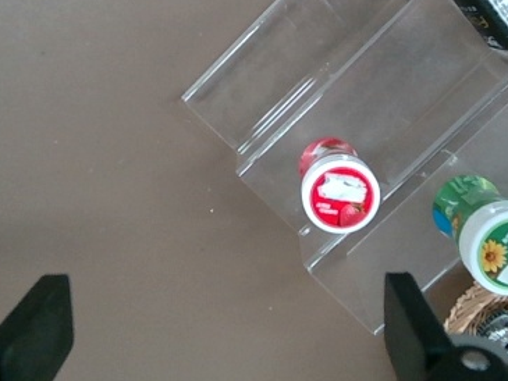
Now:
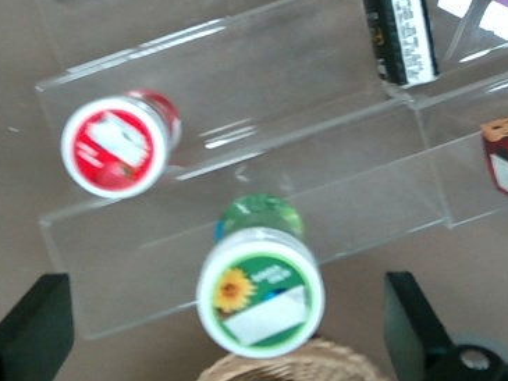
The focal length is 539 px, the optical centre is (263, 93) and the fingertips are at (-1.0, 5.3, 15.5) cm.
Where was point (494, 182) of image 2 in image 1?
out of view
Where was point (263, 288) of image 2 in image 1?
out of view
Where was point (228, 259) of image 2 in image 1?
[481, 236]
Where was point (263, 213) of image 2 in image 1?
[470, 192]
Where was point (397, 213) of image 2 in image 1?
out of view
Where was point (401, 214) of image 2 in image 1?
out of view
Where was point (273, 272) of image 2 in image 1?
out of view
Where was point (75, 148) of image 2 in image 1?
[315, 208]
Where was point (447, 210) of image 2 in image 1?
out of view
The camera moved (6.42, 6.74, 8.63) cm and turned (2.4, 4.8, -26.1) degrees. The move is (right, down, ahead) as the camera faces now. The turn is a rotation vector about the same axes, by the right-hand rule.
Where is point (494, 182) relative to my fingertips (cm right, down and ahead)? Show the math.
In image 1: out of view, so can't triangulate
Depth ≈ 30.6 cm
Right of the camera = (x − centre x) × depth / focal length = (494 − 263) × 30.6 / 539 = 13.1 cm
Down from the camera = (y − centre y) × depth / focal length = (182 − 93) × 30.6 / 539 = 5.1 cm
Offset = (right, down, depth) − fingertips = (13.1, 5.1, 30.6) − (-1.0, 5.3, 15.5) = (14.1, -0.2, 15.1) cm
Would closing now pinch that exact spot? no
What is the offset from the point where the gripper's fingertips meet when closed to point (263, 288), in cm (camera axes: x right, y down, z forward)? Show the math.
In image 1: out of view, so can't triangulate
Depth ≈ 23.2 cm
Right of the camera = (x − centre x) × depth / focal length = (263 − 263) × 23.2 / 539 = 0.0 cm
Down from the camera = (y − centre y) × depth / focal length = (288 − 93) × 23.2 / 539 = 8.4 cm
Offset = (right, down, depth) − fingertips = (0.0, 8.4, 23.2) − (-1.0, 5.3, 15.5) = (1.0, 3.1, 7.7) cm
Would closing now pinch that exact spot? no
